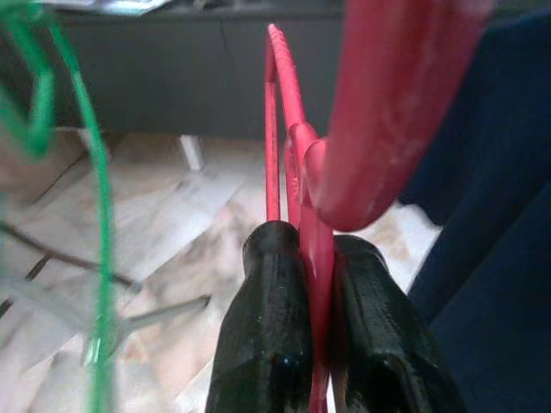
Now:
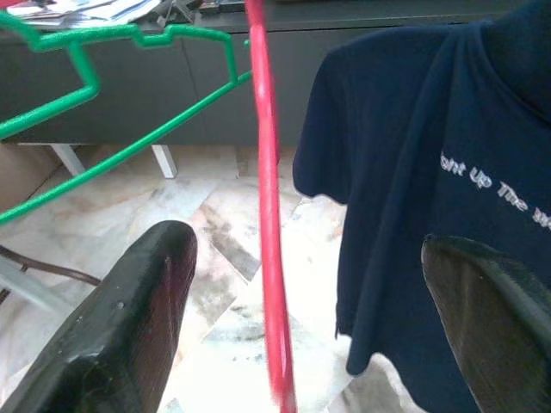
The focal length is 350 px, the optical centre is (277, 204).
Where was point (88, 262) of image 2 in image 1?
[109, 255]
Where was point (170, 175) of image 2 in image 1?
[197, 166]
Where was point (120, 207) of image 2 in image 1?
[144, 199]
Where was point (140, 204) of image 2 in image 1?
[165, 196]
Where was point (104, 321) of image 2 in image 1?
on the gripper
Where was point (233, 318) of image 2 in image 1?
hidden
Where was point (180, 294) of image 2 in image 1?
on the gripper
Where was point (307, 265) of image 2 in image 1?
hidden
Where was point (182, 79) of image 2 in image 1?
[216, 66]
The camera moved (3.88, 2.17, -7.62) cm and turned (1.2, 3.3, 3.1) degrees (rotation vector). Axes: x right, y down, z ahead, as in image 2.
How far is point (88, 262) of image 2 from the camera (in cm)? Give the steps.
Same point in image 1: (109, 255)
Lens distortion: small
With the camera's turn undone = (109, 255) rotated by (-1.2, -3.3, -3.1) degrees = (86, 274)
Shift in y = 274 - 262 = 12 px
Pixels from centre = 274 - 204 = 70 px
Depth = (focal length × move down - pixels from centre × move ahead) / shift = (350 × 2.17 - 70 × (-7.62)) / 12 = (759.5 - (-533.4)) / 12 = 1292.9 / 12 = 107.7 cm
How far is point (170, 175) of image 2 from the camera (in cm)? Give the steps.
Same point in image 1: (197, 166)
Lens distortion: small
With the camera's turn undone = (197, 166) rotated by (-1.2, -3.3, -3.1) degrees = (174, 178)
Shift in x = 174 - 170 = 4 px, too small to triangulate
Depth by eye ≈ 131.0 cm
